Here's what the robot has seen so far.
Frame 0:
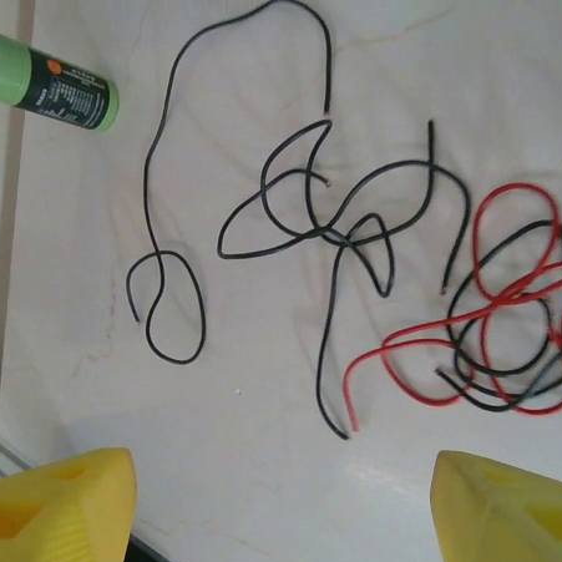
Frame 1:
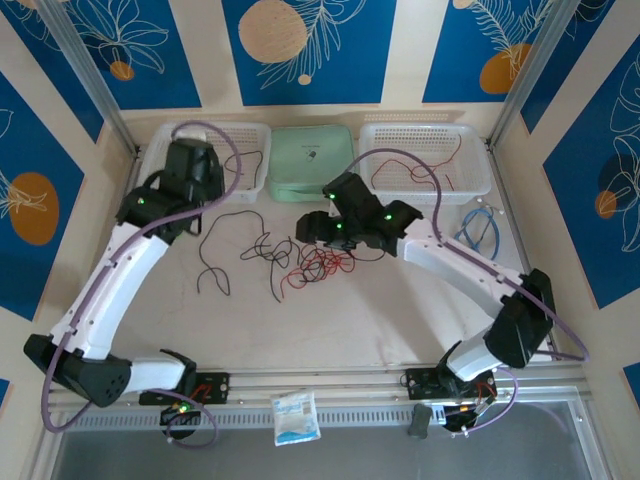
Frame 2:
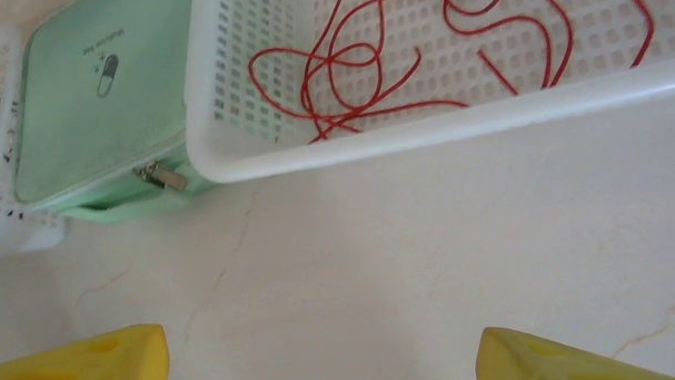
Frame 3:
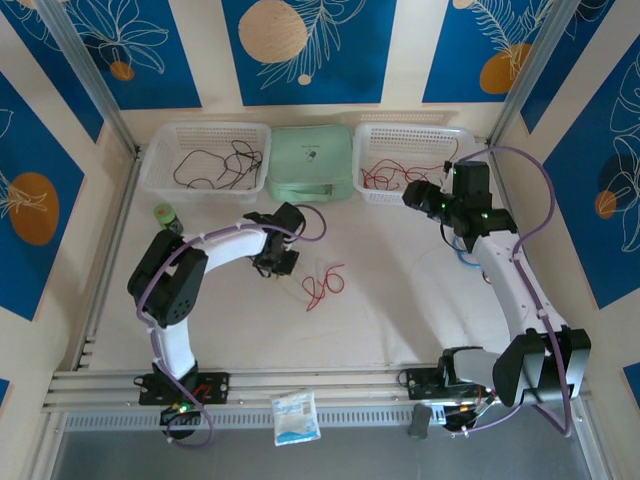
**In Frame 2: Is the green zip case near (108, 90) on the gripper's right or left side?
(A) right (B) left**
(B)

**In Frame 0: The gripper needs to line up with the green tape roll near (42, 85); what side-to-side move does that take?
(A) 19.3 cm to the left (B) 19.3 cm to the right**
(A)

